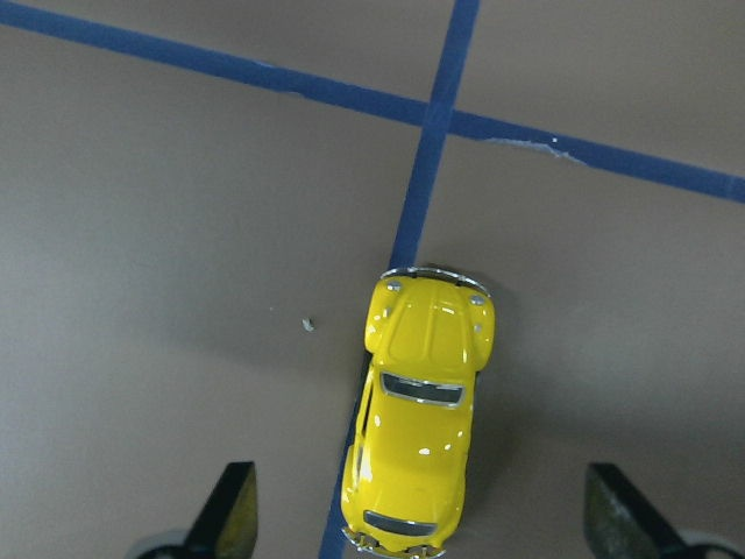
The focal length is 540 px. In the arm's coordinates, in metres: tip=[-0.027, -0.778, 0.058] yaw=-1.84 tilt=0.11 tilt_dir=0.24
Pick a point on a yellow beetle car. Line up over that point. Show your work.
Yellow beetle car: at (431, 326)
Spot straight below the gripper: (416, 447)
Error right in the picture ≈ 0.006 m
Error up in the picture ≈ 0.041 m
Picture right, in the arm's axes = (cos(yaw), sin(yaw)) = (cos(-1.84), sin(-1.84)) = (-0.266, -0.964)
Picture up, in the arm's axes = (-sin(yaw), cos(yaw)) = (0.964, -0.266)
Move = error right * picture right + error up * picture up = 0.006 * (-0.266, -0.964) + 0.041 * (0.964, -0.266) = (0.038, -0.017) m
Goal = tip + move = (-0.027, -0.778) + (0.038, -0.017) = (0.011, -0.795) m
Distance to move = sqrt(0.038^2 + (-0.017)^2) = 0.042 m
Lined up already (within 0.02 m)? 0.042 >= 0.02, so no
